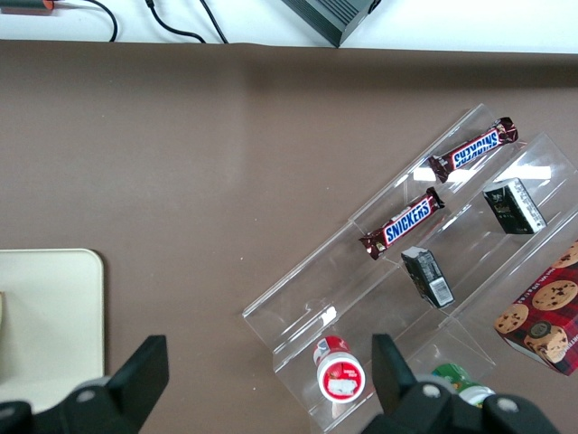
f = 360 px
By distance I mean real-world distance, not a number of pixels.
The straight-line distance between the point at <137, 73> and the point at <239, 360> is fifty centimetres.
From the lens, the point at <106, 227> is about fifty-eight centimetres away.
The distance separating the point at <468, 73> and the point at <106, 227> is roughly sixty-five centimetres.
